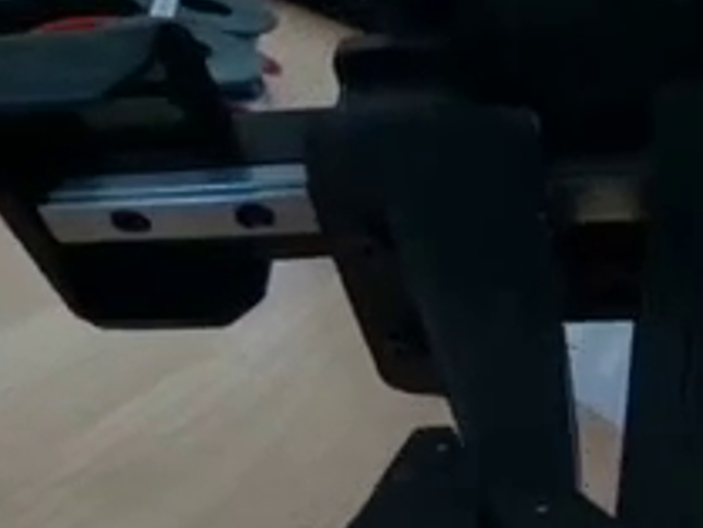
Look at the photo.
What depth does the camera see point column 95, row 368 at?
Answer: Approx. 11.6 in.
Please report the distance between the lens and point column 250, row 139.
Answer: Approx. 6.4 in.
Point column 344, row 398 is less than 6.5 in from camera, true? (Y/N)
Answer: N.
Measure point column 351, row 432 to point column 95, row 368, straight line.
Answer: Approx. 2.8 in.
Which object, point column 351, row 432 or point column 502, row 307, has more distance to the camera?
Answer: Point column 351, row 432.
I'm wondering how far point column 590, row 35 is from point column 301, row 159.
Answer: Approx. 1.8 in.
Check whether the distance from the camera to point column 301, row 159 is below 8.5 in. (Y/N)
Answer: Y.
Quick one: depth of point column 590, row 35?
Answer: Approx. 5.4 in.
